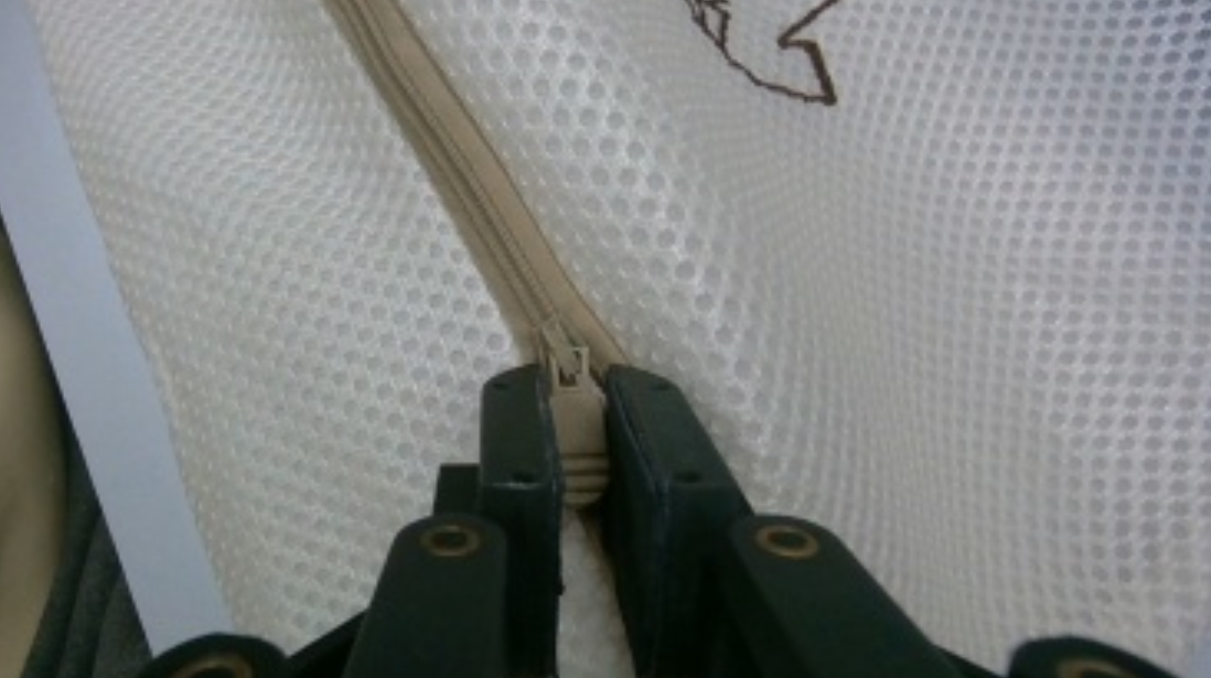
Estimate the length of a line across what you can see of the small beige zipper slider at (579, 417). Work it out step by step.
True size ≈ 2.4 cm
Edge pixels: (567, 333), (591, 500)
Size in pixels = √((591 - 567)² + (500 - 333)²) = 169 px
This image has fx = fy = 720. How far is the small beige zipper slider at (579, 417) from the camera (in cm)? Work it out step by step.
Distance from the camera = focal length · true size / size in pixels = 720 · 2.4 / 169 = 10.2 cm
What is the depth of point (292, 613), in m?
0.11
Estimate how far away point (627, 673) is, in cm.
9.6
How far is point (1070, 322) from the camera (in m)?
0.14
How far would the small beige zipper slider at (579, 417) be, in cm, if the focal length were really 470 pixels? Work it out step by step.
Distance from the camera = focal length · true size / size in pixels = 470 · 2.4 / 169 = 6.7 cm
